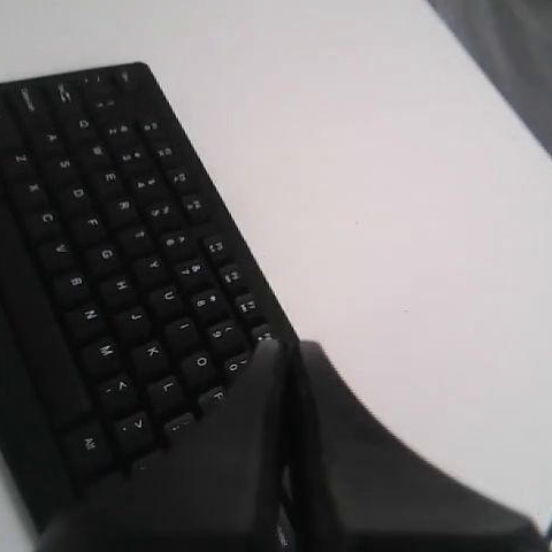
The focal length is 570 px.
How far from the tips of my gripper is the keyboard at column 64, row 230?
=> Roughly 20.8 cm
